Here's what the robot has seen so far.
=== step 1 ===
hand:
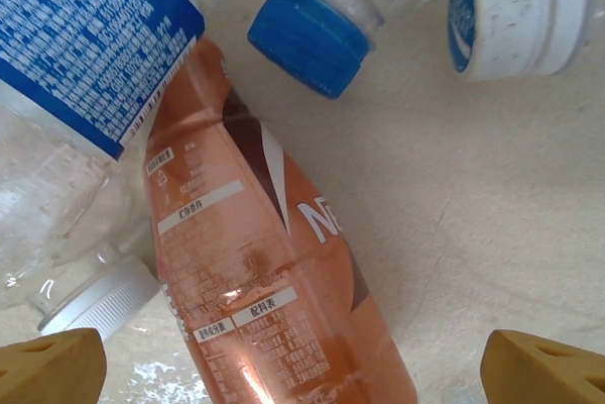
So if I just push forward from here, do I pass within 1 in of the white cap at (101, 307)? No.
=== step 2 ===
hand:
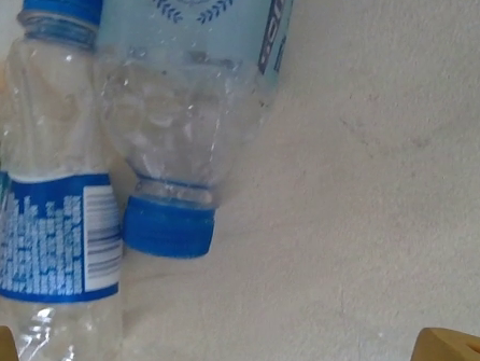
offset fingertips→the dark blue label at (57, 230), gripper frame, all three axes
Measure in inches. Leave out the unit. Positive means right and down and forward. -1.9, -0.1, 1.7
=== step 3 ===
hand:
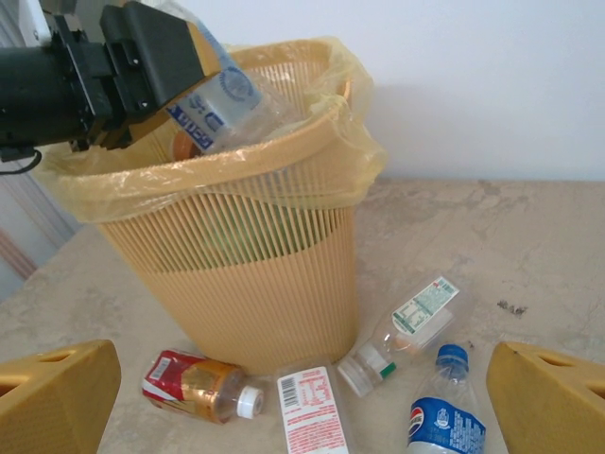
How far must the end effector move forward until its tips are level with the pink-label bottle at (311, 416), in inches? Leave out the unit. 6.3
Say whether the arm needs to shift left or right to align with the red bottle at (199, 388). left
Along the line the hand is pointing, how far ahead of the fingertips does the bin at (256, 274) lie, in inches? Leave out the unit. 7.3
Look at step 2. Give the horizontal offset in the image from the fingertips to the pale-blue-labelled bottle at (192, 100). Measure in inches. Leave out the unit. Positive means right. -0.3
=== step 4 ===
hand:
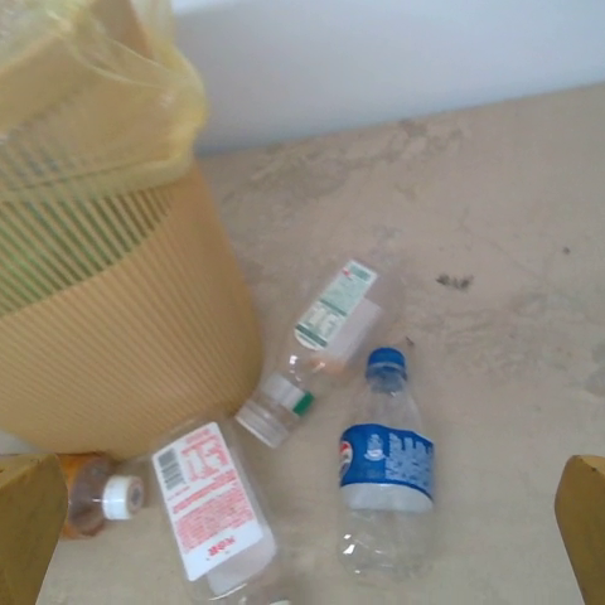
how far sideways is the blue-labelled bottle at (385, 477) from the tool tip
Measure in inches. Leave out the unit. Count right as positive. 1.8
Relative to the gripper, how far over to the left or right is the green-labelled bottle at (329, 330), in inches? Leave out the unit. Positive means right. 0.5
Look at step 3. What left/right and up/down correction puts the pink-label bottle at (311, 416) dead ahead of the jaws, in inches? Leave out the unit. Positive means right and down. 0.3, 9.6
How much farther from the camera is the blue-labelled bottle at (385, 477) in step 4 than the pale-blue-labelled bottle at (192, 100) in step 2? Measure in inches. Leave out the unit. 7.2
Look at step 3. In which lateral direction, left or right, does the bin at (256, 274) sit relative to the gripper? left
